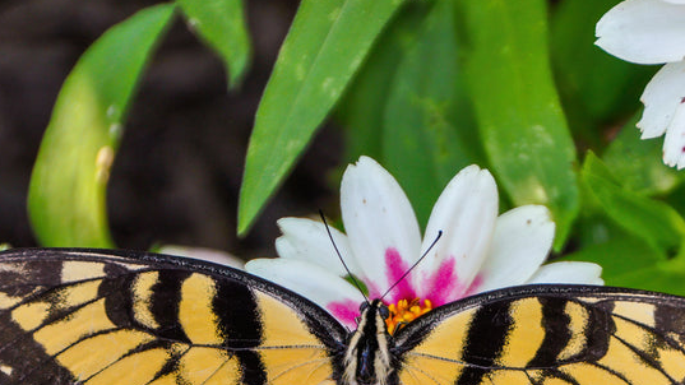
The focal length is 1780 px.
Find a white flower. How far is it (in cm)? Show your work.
Position in the image: (399, 245)
Endpoints: (245, 267), (597, 267)
Size in pixels = 597 - 245 = 352 px
True size ~ 4.3 cm
Distance from the camera = focal length * true size / size in pixels = 1780 * 4.3 / 352 = 21.7 cm
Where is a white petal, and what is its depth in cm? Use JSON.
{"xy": [663, 31], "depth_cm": 20.0}
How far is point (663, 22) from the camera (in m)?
0.201
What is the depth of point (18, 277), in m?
0.200
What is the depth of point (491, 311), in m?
0.200
